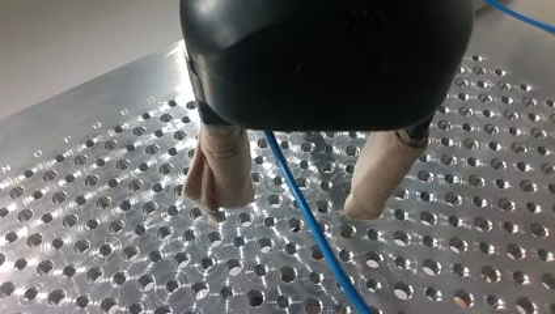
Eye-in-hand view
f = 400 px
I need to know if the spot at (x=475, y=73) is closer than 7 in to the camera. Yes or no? no
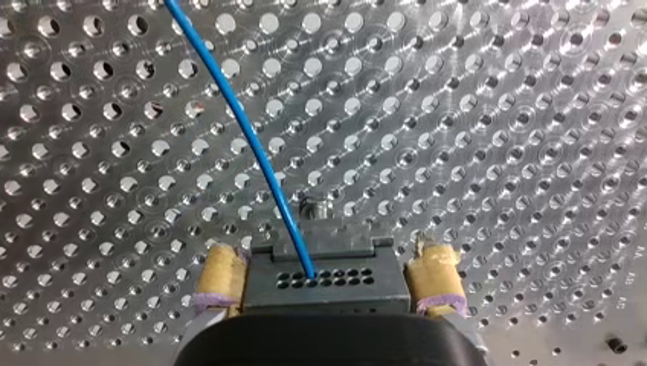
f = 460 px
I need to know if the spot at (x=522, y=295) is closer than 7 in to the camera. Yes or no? no
